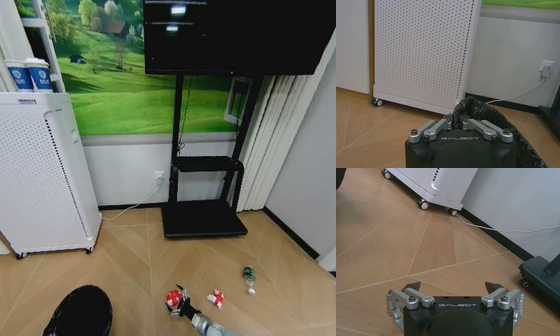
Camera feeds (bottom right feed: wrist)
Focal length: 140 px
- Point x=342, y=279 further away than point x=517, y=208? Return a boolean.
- False
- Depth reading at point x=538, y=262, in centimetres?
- 65.1 cm
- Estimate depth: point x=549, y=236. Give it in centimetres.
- 80.1 cm
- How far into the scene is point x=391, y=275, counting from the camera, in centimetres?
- 29.8 cm
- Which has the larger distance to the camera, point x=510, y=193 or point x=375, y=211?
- Point x=510, y=193
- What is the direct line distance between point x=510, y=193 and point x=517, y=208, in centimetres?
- 11.9 cm
